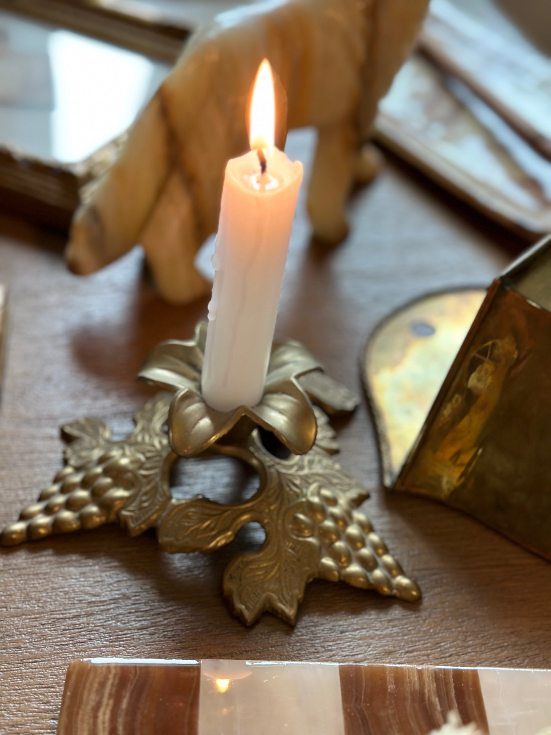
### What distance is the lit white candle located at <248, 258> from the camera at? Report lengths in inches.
About 12.6 inches.

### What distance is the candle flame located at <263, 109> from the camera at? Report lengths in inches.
About 12.7 inches.

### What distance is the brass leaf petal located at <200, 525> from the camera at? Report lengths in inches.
About 14.2 inches.

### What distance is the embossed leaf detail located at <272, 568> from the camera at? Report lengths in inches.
About 14.0 inches.

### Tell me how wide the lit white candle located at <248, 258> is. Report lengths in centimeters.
Approximately 2.0 centimeters.

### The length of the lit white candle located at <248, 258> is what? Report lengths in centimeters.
It measures roughly 10.1 centimeters.

